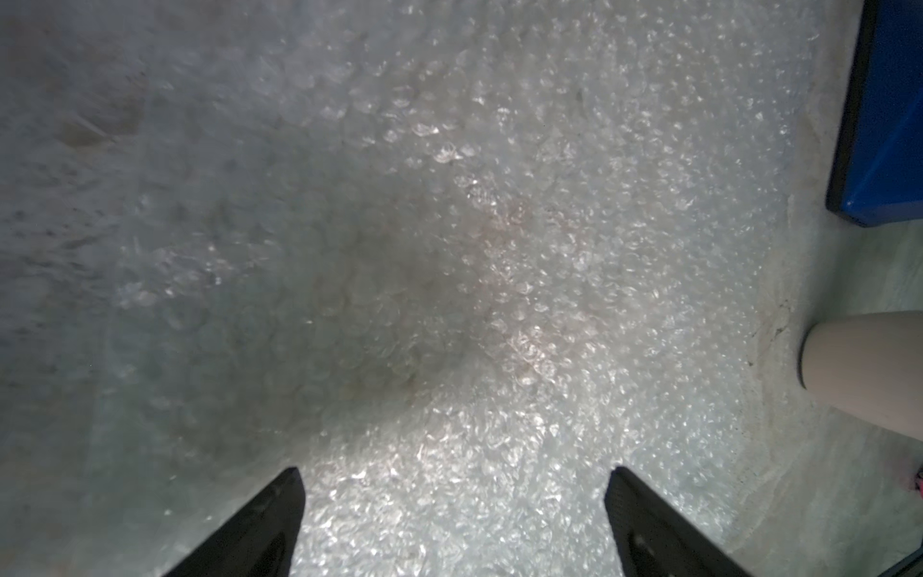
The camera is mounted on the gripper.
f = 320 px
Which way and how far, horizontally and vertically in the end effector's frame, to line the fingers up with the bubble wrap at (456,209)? 0.1 cm right, then 5.9 cm up
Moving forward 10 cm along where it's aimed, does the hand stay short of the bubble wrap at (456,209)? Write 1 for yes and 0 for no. 0
